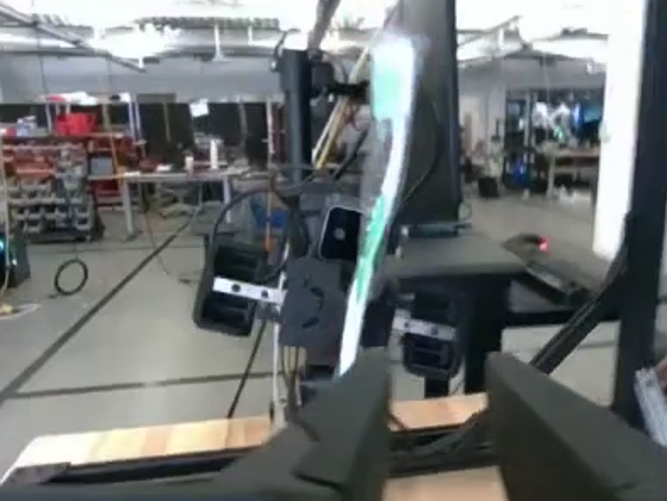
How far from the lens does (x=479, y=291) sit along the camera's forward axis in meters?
1.012

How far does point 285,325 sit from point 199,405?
96.33 inches

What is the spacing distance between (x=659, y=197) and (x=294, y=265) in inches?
16.33

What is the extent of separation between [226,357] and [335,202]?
2870mm

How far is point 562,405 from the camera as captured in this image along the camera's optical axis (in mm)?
76

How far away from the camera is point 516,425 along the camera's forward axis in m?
0.081

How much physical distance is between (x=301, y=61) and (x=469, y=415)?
1.892 feet

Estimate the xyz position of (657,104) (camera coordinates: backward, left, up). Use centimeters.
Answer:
(-53.3, -32.9, 14.9)

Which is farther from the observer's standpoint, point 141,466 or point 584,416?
point 141,466

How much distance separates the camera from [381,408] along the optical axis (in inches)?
3.25

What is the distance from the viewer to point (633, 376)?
620 millimetres

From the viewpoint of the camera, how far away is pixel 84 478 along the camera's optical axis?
24.78 inches

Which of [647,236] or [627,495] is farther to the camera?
[647,236]

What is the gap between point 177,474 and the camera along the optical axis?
635 millimetres

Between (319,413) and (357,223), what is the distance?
1.070 ft

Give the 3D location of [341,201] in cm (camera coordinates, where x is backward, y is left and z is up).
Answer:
(-41.7, -0.7, 3.6)

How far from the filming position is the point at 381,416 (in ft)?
0.274

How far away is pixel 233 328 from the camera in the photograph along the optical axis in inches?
15.84

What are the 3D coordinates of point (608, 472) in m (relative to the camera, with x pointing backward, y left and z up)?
(-0.057, -0.030, -0.025)

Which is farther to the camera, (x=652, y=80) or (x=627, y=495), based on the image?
(x=652, y=80)

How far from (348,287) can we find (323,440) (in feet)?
1.066
